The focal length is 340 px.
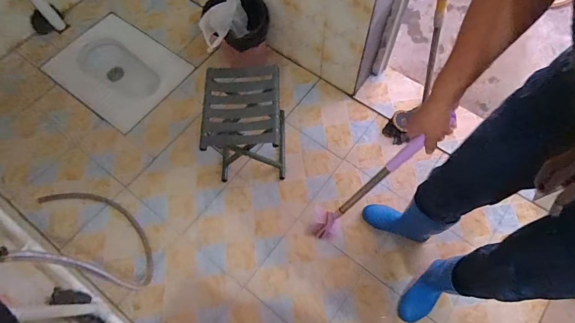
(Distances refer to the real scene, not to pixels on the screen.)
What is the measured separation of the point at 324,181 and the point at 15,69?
1344 mm

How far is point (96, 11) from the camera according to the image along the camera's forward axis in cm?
161.8

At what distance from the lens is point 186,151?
1.322 m

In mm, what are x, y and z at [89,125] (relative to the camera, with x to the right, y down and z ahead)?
(-827, -151, 1468)

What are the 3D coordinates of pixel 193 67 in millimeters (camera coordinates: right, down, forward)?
(-407, -410, 1505)

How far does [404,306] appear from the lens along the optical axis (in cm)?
107.2

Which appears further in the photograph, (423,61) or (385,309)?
(423,61)

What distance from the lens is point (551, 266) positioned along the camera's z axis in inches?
22.16

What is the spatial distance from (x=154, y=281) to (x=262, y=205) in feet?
1.395

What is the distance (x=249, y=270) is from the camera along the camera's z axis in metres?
1.153

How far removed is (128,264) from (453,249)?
1.105m

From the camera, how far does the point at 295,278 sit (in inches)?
44.67

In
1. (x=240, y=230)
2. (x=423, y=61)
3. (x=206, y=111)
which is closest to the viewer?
(x=206, y=111)

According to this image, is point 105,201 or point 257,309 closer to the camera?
point 257,309

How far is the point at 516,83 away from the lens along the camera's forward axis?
131.8 cm

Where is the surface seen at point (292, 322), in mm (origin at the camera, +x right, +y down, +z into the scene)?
(19, 520, 1085)

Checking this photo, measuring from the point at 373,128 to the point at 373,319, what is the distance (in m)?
0.693

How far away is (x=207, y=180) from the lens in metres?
1.282

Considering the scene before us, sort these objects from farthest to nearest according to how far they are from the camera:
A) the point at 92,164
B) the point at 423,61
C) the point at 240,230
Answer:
the point at 423,61 > the point at 92,164 > the point at 240,230

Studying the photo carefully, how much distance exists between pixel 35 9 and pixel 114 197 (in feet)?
2.955

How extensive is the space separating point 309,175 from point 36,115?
1134 mm

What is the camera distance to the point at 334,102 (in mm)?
1401

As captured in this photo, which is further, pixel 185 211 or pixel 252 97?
pixel 185 211
